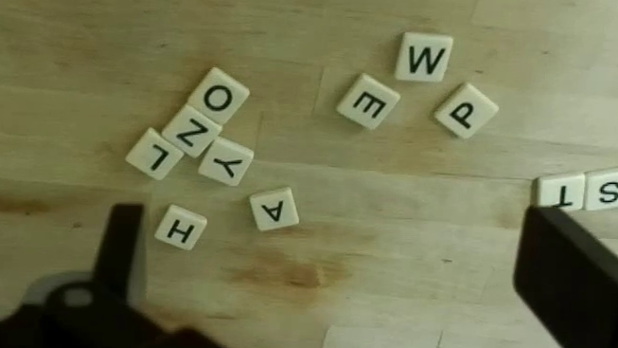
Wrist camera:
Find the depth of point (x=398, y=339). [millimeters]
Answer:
367 millimeters
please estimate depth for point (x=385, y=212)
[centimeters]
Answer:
32.1 centimeters
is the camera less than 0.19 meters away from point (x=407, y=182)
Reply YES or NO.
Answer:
NO
